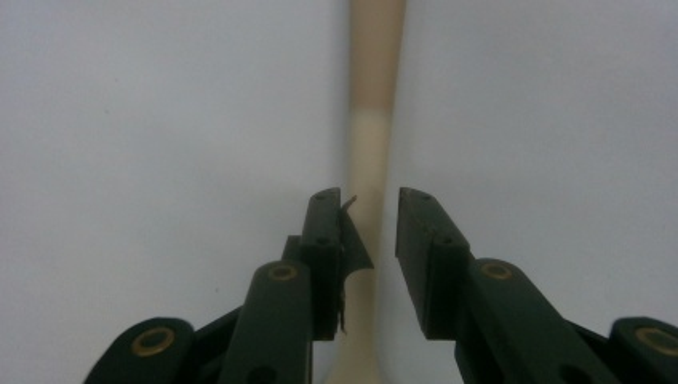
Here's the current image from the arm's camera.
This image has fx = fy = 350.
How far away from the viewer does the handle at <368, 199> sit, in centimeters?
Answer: 12.3 centimeters
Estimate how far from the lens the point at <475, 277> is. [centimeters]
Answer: 6.7 centimeters
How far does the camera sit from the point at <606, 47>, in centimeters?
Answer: 13.8 centimeters
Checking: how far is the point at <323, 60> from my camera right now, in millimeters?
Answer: 142 millimeters
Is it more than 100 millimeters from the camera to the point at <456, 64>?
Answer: yes
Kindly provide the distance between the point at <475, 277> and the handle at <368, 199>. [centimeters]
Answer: 6.0 centimeters
